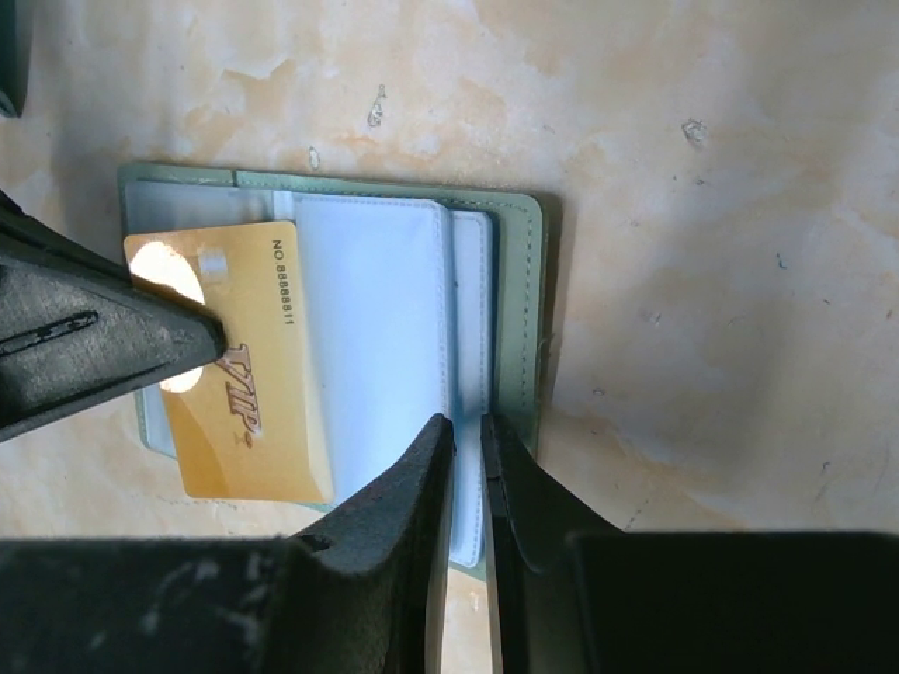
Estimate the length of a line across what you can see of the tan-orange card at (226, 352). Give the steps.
Physical size ~ 8.5 cm
Opposite edges: (209, 229), (246, 497)
Size in pixels = sqrt((246 - 209)**2 + (497 - 229)**2) = 271 px
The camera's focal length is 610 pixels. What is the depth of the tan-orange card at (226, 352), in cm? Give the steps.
Depth = focal length * physical size / size in pixels = 610 * 8.5 / 271 = 19.1 cm
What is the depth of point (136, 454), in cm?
24.6
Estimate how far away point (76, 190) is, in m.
0.23
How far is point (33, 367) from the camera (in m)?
0.18
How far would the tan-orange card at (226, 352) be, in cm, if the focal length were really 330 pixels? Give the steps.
Depth = focal length * physical size / size in pixels = 330 * 8.5 / 271 = 10.4 cm
